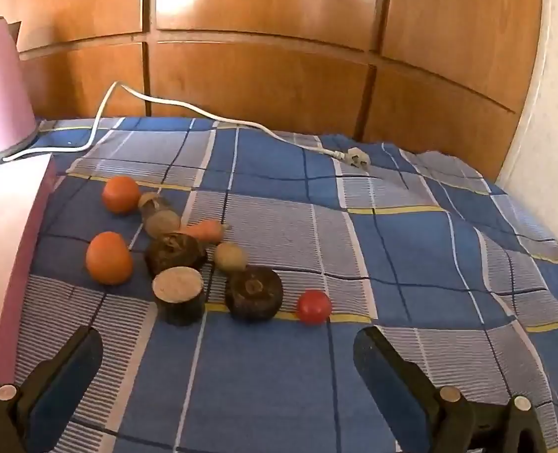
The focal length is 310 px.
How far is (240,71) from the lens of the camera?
1.495 feet

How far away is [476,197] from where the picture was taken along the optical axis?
0.451 m

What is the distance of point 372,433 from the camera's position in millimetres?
149

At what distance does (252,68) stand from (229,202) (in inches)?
10.73

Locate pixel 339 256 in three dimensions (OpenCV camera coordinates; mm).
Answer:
(56, 27, 280)

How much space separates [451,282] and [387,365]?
0.246m

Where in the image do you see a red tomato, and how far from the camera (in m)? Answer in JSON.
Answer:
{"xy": [313, 306], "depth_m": 0.210}

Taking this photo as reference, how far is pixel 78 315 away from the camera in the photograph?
0.576ft

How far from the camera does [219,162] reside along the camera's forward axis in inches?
15.03

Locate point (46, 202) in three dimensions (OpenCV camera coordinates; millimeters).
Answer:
(-248, -29, 260)

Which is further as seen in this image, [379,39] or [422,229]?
[379,39]

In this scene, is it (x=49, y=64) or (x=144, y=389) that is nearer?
(x=144, y=389)

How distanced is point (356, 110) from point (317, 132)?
0.081 meters

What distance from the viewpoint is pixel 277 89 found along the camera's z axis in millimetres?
477

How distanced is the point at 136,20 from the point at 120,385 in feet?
1.705

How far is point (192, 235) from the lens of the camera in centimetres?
24.9

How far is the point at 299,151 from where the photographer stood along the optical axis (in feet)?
1.276

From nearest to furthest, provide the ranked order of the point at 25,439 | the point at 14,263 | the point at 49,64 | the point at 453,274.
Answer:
the point at 25,439, the point at 14,263, the point at 453,274, the point at 49,64
